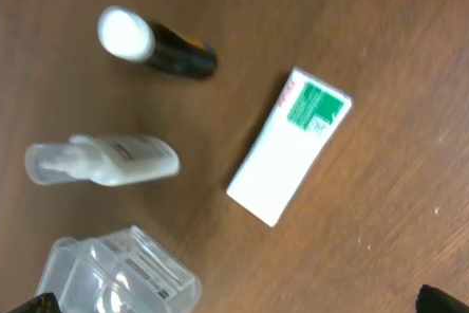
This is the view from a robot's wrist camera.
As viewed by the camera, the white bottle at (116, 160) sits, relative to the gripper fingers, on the left.
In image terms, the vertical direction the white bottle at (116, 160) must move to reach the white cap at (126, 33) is up.
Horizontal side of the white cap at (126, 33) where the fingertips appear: right
